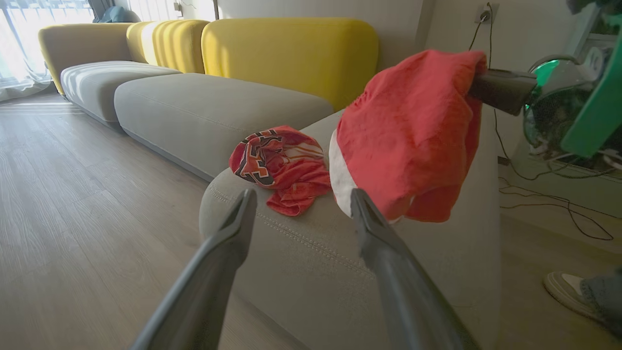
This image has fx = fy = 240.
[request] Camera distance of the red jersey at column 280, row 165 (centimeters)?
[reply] approximately 44.0 cm
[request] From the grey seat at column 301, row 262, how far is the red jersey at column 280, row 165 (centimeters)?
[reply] approximately 17.3 cm
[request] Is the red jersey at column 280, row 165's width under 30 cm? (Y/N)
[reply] Y
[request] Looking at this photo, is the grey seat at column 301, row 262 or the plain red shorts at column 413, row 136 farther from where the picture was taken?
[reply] the grey seat
